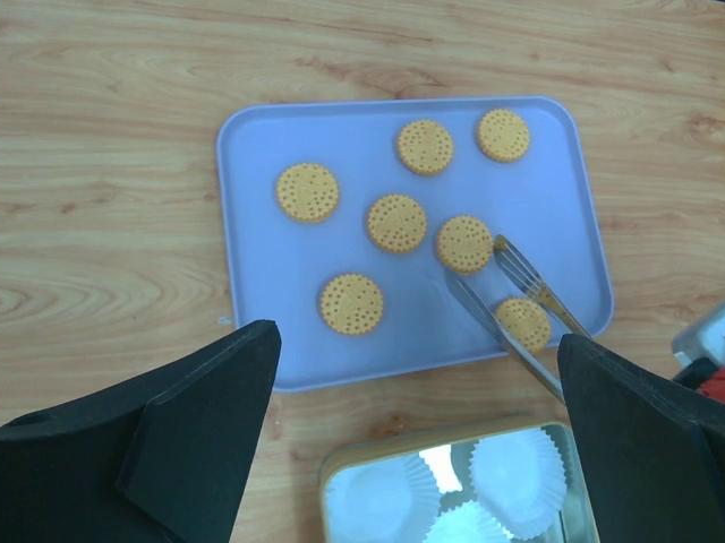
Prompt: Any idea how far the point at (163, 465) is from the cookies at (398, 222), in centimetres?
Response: 31.9 cm

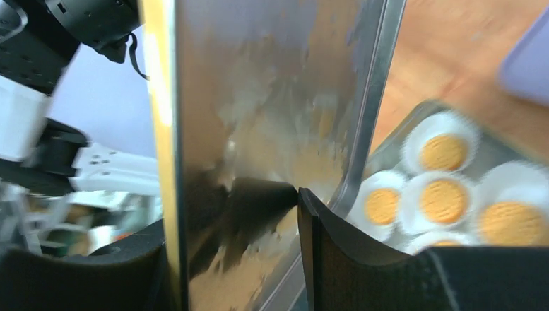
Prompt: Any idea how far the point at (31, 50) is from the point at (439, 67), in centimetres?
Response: 46.4 cm

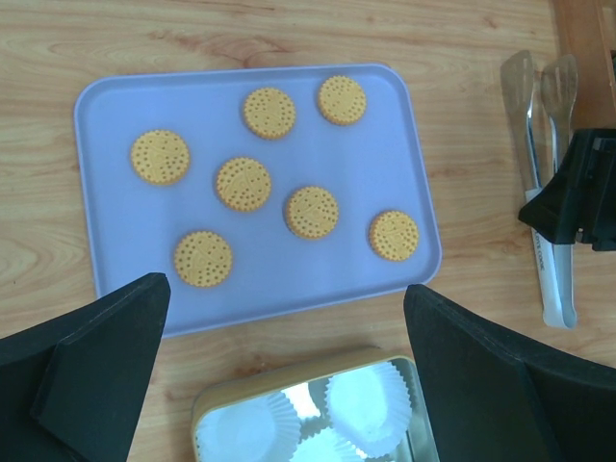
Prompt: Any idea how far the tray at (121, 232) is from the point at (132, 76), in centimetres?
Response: 13.5 cm

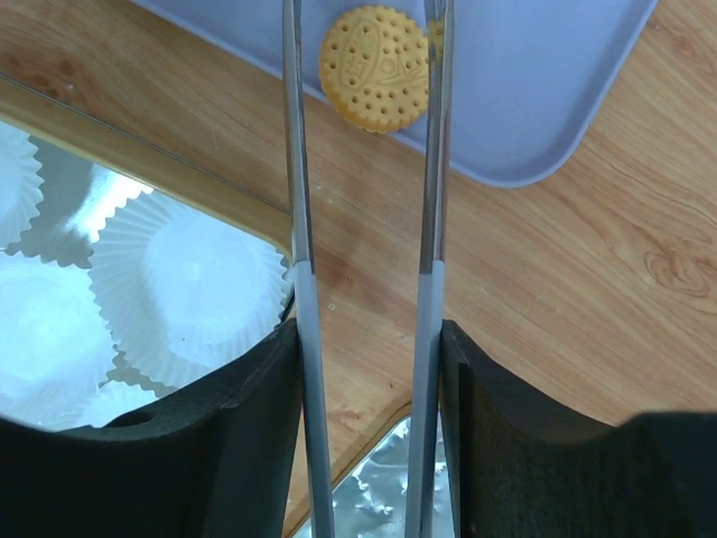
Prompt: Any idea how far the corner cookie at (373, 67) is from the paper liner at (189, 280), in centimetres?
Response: 11.8 cm

